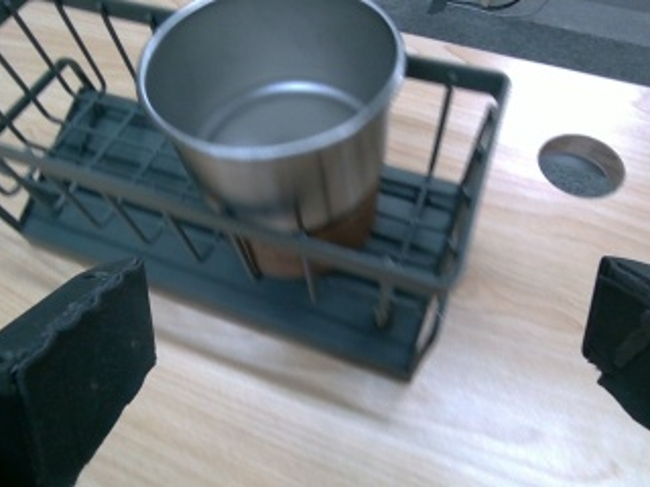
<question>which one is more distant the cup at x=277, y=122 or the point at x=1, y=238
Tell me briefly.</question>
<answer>Looks like the point at x=1, y=238.</answer>
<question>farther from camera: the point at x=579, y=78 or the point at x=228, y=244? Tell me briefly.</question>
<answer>The point at x=579, y=78 is more distant.</answer>
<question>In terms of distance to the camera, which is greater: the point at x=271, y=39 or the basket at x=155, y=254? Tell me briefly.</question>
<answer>Farther: the basket at x=155, y=254</answer>
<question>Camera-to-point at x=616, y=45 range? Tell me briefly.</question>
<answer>Somewhere near 126.0 centimeters.</answer>
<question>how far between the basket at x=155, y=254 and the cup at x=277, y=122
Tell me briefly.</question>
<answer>Roughly 10.2 centimeters.</answer>
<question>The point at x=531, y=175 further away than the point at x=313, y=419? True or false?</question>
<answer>True</answer>
